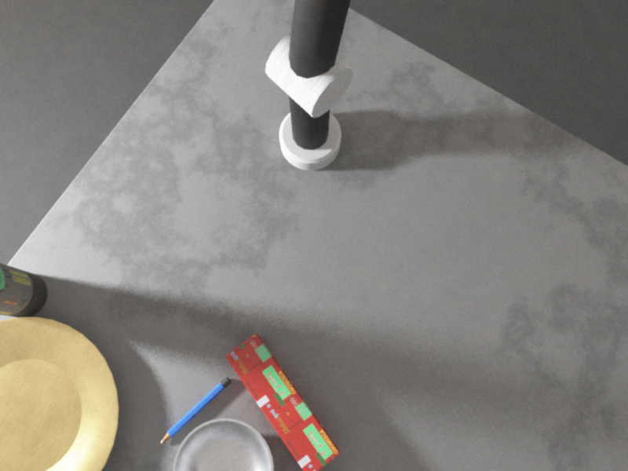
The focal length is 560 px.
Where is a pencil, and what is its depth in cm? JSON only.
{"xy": [197, 409], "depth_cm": 70.1}
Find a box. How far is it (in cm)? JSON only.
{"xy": [282, 404], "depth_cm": 67.6}
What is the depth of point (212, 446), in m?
0.69
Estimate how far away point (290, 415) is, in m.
0.67
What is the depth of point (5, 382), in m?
0.71
